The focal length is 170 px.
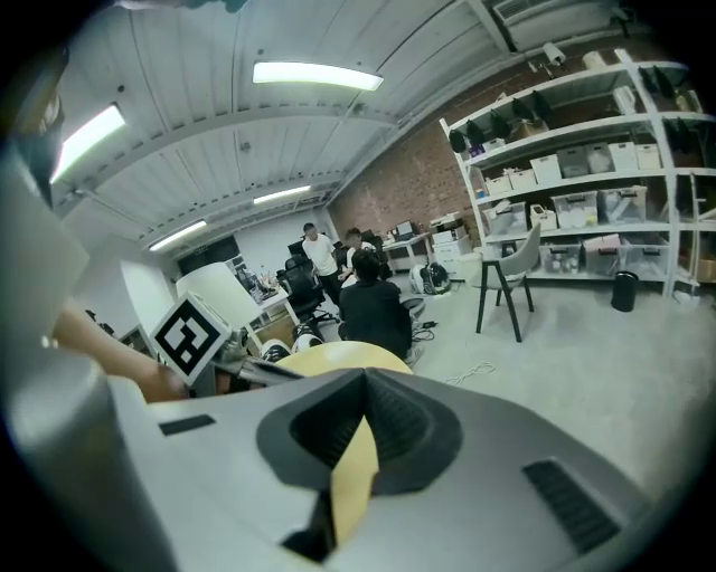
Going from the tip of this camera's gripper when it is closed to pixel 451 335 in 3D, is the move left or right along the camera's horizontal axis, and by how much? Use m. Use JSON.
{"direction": "right", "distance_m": 0.761}

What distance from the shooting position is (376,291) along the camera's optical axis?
109.4 cm

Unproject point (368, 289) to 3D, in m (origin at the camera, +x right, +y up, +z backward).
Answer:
(0.022, -0.035, -1.103)

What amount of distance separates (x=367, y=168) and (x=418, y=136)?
1416 millimetres

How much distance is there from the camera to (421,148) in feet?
7.205

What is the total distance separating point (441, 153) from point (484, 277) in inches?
85.91

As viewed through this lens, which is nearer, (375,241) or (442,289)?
(442,289)

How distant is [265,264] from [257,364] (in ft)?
15.682

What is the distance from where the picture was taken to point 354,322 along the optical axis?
3.599 feet

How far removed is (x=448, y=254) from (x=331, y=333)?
1965 mm

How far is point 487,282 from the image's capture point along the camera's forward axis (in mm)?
1052

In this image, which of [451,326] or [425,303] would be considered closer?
[451,326]

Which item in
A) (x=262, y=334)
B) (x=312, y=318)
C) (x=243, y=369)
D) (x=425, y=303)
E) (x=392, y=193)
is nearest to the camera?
(x=243, y=369)

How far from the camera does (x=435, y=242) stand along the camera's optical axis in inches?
90.62

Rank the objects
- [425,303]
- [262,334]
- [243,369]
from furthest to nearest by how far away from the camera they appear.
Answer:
[425,303]
[262,334]
[243,369]

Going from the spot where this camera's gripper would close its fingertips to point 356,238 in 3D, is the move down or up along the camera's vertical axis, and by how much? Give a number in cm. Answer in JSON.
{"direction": "up", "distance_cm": 70.4}

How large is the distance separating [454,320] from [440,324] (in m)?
0.152

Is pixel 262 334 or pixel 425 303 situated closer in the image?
pixel 262 334

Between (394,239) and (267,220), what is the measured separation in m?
3.451

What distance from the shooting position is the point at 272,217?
404.4cm

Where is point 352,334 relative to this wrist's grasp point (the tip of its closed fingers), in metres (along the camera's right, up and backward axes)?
(-0.076, -0.284, -0.999)

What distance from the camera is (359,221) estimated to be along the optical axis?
433.3cm

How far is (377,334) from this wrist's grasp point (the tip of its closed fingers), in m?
1.006

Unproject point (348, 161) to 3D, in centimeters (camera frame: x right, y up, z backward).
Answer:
(-39.3, 287.0, -341.1)

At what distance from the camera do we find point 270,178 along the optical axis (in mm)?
2806

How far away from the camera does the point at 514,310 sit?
0.914m

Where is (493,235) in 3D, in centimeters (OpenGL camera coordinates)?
(137.6, 53.1, -151.9)
